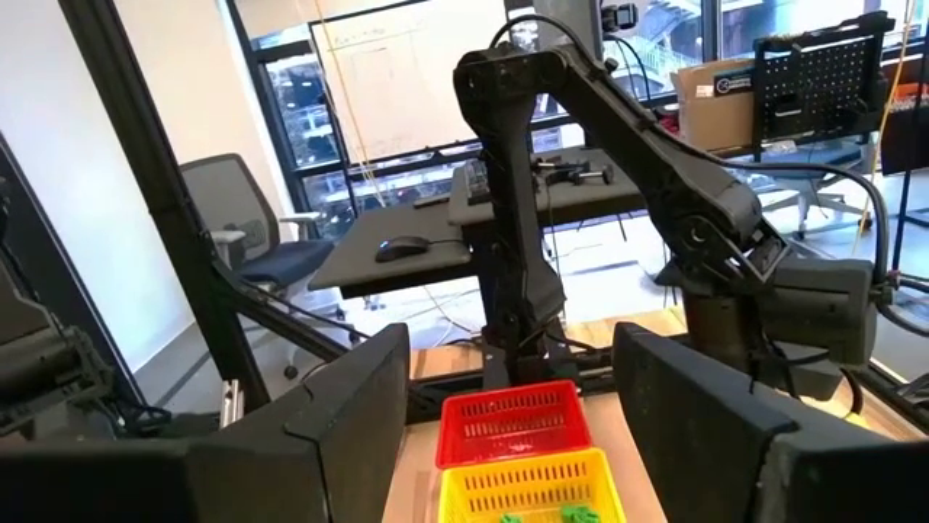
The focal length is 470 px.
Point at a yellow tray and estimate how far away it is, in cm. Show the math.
Position in the image: (520, 487)
Endpoints: (442, 485), (613, 485)
Size in pixels = 613 - 442 = 171 px
Physical size ≈ 15.3 cm
Depth = focal length * physical size / size in pixels = 470 * 15.3 / 171 = 42.1 cm
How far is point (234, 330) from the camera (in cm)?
56.7
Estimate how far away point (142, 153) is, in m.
0.491
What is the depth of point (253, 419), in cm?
6.4
